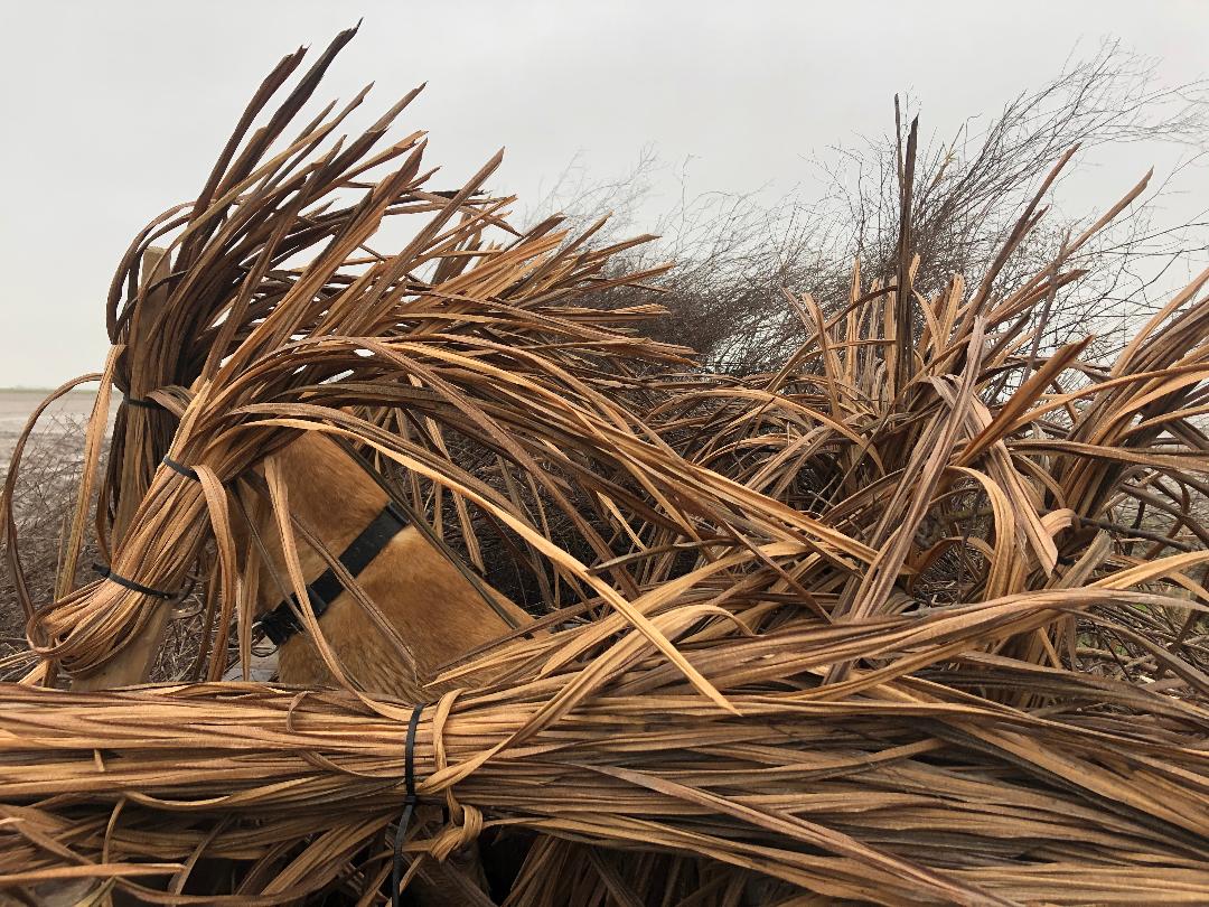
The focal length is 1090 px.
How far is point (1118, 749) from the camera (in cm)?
60.4
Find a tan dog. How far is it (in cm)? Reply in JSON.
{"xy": [384, 580], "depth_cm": 84.5}
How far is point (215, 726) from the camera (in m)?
0.651
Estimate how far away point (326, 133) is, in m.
0.840
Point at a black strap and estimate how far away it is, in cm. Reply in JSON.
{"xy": [329, 578], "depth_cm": 83.3}
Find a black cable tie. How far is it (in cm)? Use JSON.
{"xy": [132, 583], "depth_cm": 77.0}
